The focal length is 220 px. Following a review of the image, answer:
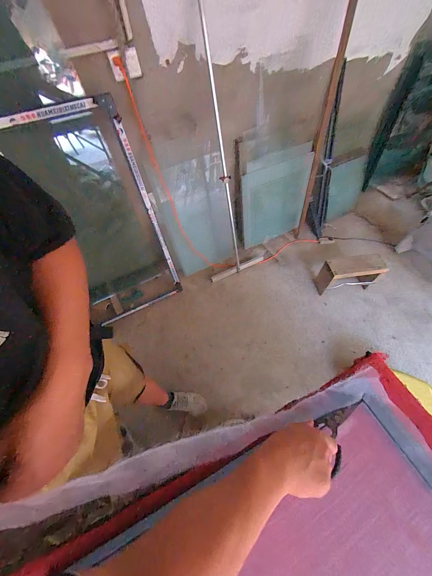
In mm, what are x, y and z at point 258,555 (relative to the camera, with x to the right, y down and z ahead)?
(72, 453, 369)

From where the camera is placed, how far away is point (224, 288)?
66.46 inches

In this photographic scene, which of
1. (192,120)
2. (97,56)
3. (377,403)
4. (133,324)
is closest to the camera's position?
(377,403)

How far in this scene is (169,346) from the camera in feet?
4.911

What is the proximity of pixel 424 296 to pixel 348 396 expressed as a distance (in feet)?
5.262

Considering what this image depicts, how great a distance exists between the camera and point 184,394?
121.9 centimetres

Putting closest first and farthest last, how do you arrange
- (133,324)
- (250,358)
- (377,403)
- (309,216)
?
(377,403) < (250,358) < (133,324) < (309,216)

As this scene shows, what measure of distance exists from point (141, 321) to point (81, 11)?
151.1cm

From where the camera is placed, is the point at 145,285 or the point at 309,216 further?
the point at 309,216

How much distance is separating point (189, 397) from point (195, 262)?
0.954 m

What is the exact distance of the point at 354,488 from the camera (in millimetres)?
421

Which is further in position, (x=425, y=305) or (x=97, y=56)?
(x=425, y=305)

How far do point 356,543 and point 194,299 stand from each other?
1.422m

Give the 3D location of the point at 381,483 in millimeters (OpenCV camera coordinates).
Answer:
(321, 379, 423)

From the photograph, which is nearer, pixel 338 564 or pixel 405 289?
pixel 338 564

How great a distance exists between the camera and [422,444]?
0.430 metres

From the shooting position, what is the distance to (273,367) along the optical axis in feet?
4.439

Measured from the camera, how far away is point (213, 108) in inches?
43.46

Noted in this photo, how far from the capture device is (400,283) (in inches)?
63.49

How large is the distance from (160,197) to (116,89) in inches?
21.94

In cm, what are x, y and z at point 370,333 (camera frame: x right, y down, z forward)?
(103.2, 30.3, 146.0)

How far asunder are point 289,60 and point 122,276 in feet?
5.456

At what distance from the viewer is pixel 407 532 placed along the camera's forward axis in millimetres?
380
